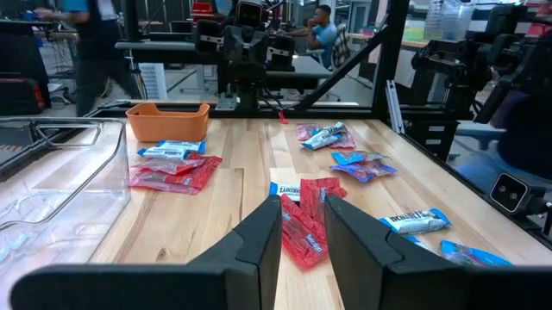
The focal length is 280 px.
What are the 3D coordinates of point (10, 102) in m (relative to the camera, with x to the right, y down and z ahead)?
(-3.114, -0.637, 3.219)

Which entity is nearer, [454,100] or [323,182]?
[323,182]

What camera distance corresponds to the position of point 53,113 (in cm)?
333.5

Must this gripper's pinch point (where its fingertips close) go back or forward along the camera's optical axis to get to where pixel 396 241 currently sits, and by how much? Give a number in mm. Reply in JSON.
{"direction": "back", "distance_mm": 42}

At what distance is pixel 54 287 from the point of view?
36 millimetres

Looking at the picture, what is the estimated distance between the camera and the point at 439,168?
1.670 ft

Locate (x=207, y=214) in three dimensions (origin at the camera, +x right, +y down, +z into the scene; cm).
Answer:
(-9.3, 7.5, 36.5)

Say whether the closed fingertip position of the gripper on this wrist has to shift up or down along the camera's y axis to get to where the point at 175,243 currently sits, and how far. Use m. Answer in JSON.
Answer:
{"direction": "down", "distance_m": 0.079}

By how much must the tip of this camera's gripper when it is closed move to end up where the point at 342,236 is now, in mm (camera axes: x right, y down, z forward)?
(9, 4, -26)

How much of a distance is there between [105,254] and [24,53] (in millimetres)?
4393

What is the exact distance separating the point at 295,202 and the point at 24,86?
4.22m

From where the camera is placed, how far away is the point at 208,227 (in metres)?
0.34

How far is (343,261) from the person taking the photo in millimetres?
83

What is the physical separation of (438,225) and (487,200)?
0.13 meters

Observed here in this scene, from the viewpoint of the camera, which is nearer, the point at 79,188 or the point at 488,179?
the point at 79,188

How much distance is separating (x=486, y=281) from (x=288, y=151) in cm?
51.7

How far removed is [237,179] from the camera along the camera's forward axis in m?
0.45

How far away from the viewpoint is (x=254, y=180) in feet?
1.48

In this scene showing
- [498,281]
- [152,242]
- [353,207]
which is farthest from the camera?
[152,242]

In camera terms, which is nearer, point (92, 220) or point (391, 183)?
point (92, 220)

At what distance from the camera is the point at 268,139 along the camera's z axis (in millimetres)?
604

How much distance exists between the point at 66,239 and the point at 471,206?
526 millimetres

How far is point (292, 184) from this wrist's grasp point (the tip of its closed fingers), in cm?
29.3

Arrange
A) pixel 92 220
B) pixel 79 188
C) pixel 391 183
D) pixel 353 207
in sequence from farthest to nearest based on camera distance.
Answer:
1. pixel 391 183
2. pixel 79 188
3. pixel 92 220
4. pixel 353 207

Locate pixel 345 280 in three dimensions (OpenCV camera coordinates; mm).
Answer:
(20, 36, 82)

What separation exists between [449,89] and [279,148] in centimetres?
55.7

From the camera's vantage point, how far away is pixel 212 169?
1.547ft
